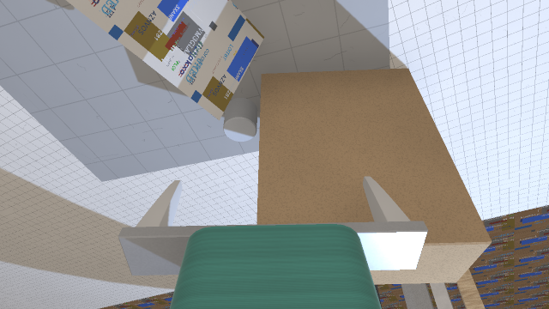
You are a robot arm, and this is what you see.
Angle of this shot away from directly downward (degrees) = 47
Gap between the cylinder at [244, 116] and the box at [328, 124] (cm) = 0.6
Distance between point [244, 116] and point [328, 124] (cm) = 7.5
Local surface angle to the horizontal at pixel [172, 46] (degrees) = 59
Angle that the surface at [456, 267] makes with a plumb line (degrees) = 90
